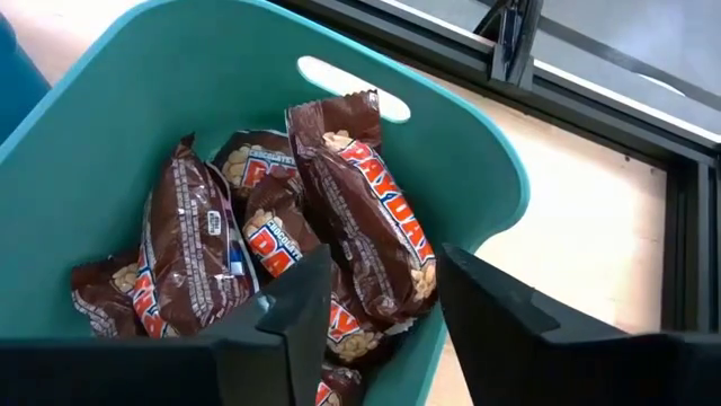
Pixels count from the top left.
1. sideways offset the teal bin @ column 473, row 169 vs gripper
right by 3.3 centimeters
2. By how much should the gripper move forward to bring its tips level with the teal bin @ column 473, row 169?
approx. 3.8 centimeters
